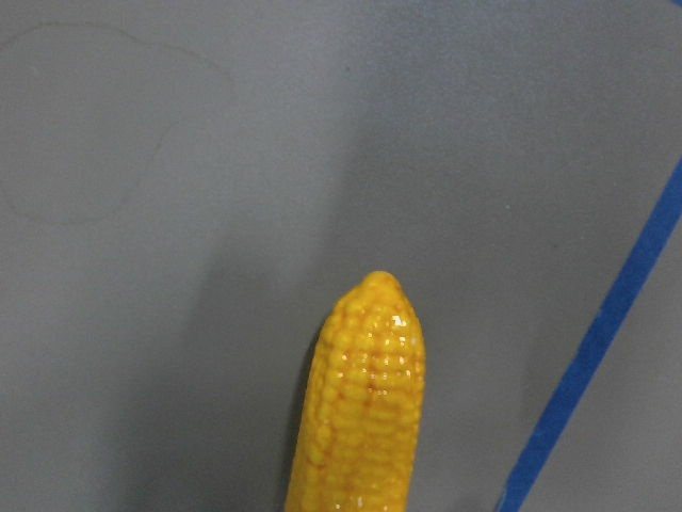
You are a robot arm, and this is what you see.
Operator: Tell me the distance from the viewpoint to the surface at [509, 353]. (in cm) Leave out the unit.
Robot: 18
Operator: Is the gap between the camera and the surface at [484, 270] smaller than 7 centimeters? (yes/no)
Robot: no
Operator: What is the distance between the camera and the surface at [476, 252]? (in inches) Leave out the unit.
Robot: 7
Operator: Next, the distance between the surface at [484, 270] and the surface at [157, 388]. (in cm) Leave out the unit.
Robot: 12
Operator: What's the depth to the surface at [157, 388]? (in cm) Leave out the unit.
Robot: 18
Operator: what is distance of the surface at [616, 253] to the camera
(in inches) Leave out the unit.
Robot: 7
